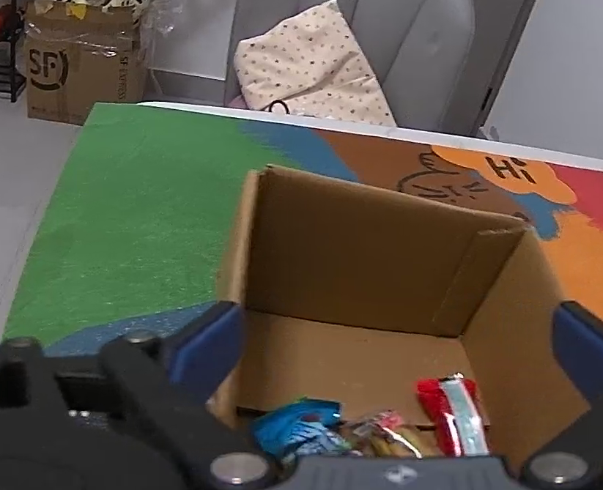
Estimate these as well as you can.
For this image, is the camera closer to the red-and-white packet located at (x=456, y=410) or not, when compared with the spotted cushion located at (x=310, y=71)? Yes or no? yes
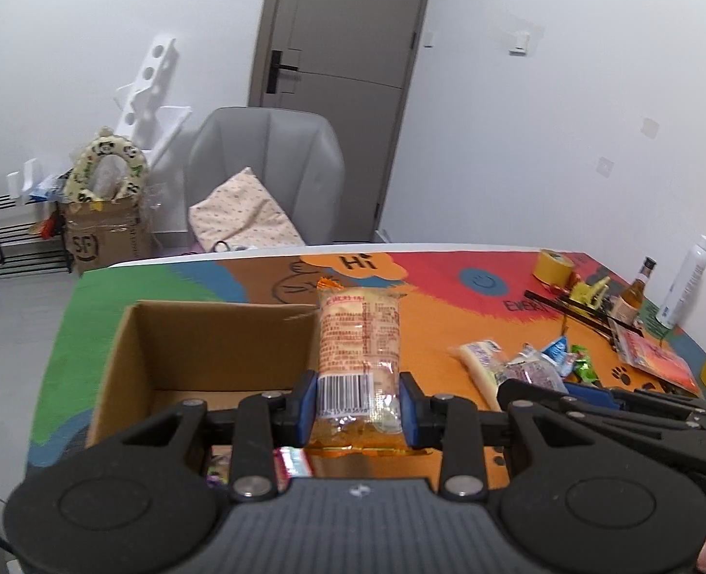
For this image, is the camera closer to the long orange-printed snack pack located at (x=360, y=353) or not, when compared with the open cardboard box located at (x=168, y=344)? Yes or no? yes
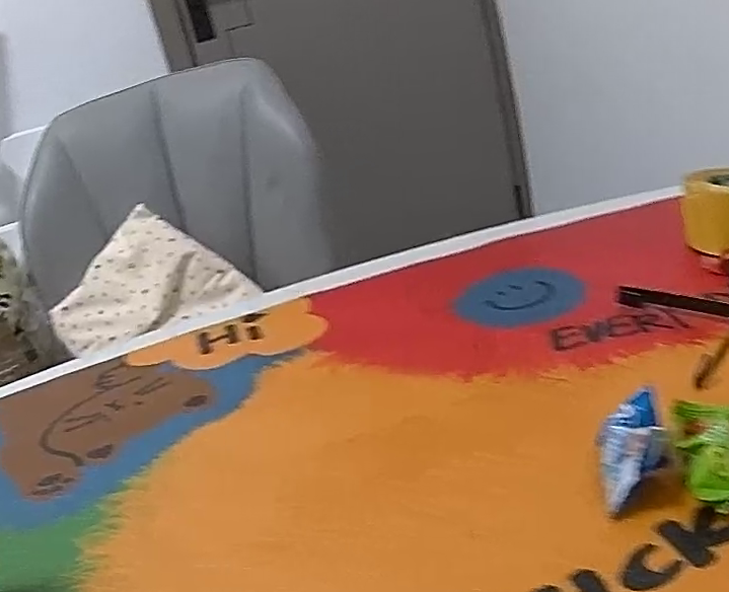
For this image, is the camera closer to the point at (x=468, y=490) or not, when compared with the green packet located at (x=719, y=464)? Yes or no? no
